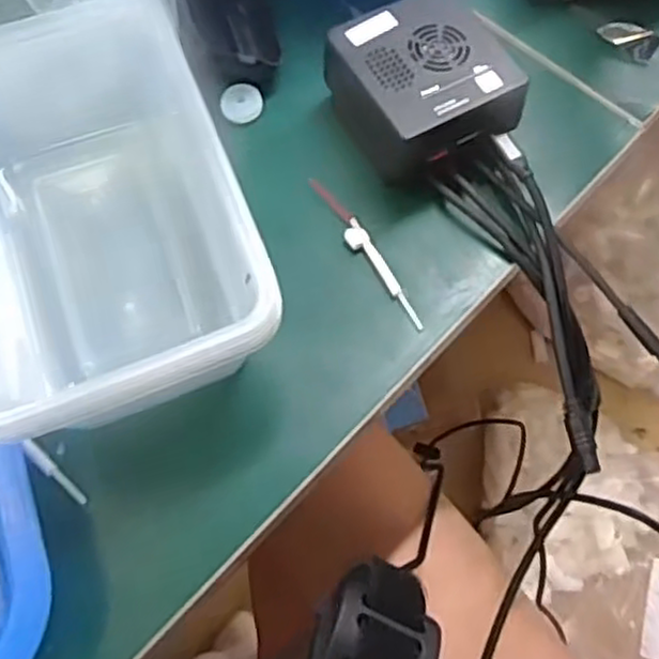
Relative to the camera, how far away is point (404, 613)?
25.7cm

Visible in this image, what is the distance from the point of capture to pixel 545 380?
1112 mm

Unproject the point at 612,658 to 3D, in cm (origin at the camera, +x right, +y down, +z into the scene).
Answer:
(33.6, 38.7, 93.1)

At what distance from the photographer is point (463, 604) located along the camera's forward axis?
0.497 metres

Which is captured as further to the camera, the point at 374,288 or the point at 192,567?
the point at 374,288

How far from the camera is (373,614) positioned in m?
0.251

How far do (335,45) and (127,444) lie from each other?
0.207 m

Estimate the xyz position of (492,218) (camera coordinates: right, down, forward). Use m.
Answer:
(0.081, -0.055, 0.372)

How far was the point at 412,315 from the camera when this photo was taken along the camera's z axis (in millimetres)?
355

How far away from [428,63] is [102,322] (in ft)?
0.627

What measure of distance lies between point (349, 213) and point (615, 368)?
0.754m

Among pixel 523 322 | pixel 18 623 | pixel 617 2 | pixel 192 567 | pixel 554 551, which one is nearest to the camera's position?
pixel 18 623

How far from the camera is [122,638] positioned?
31.2 cm

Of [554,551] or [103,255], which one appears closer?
[103,255]

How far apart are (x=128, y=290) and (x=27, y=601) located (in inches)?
5.04

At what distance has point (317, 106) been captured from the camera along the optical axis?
1.324 ft

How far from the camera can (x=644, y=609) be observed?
0.827 m

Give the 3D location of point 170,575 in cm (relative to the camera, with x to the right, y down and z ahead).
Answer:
(-6.3, 9.7, 32.2)

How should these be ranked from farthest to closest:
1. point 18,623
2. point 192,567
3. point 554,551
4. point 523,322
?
point 523,322 > point 554,551 > point 192,567 > point 18,623

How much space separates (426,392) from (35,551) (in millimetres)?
825

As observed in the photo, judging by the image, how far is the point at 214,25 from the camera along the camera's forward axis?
414 millimetres

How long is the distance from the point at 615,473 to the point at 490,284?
29.36 inches

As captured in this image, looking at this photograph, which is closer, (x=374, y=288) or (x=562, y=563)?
(x=374, y=288)
